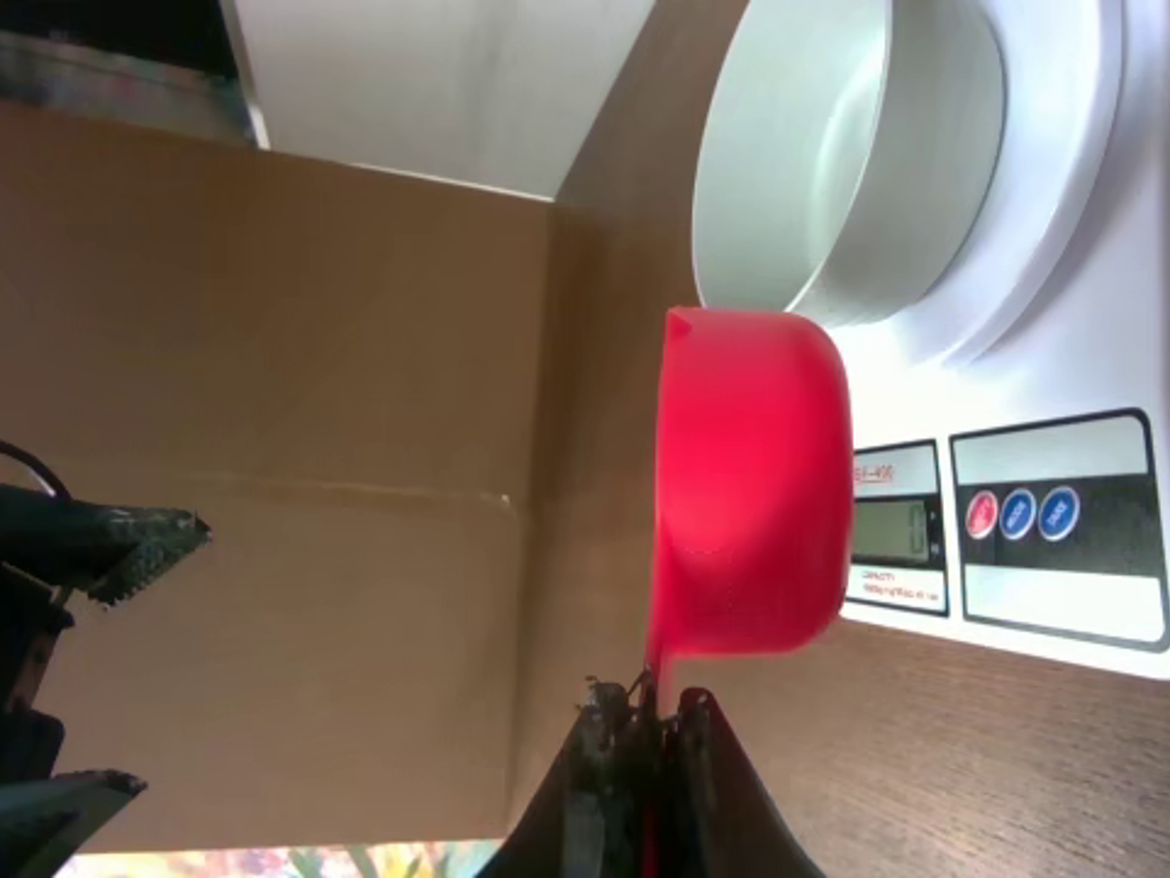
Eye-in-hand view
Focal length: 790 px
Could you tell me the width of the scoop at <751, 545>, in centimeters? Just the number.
2.7

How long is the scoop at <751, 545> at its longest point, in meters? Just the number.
0.050

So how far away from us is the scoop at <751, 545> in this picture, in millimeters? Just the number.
105

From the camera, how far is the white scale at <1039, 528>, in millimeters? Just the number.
210

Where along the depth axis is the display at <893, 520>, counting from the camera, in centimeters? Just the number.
26.9

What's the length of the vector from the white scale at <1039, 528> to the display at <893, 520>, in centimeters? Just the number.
6.3

